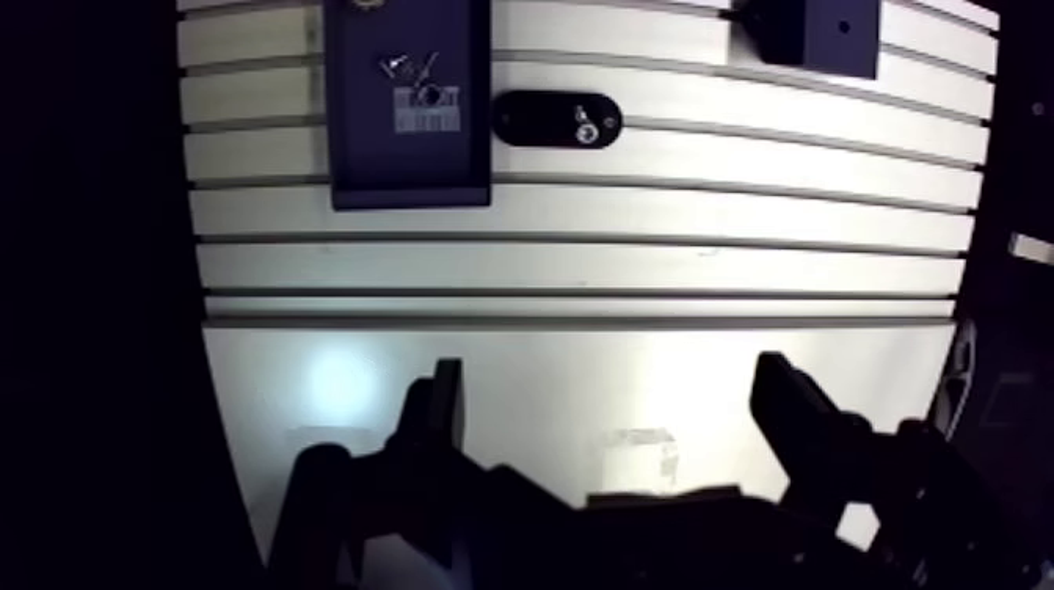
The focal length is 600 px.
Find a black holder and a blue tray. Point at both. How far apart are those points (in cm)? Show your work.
Black holder: at (534, 116), depth ≈ 45.5 cm
Blue tray: at (410, 171), depth ≈ 47.1 cm
Gap in the image plane ≈ 10.6 cm
Depth gap = 47.1 - 45.5 = 1.6 cm
Straight-line distance = sqrt(gap in the image plane^2 + depth gap^2) = sqrt(10.6^2 + 1.6^2) = 10.7 cm
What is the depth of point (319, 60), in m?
0.44
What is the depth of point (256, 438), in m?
0.56
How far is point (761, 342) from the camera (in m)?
0.55
